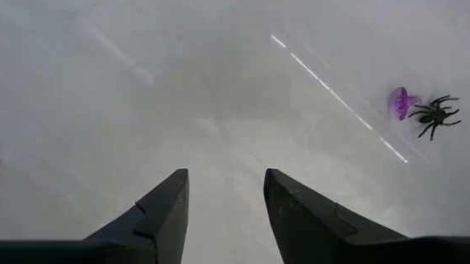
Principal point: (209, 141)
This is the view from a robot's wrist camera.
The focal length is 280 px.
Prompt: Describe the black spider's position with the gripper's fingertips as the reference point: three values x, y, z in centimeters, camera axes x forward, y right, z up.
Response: [8.9, 15.7, 3.8]

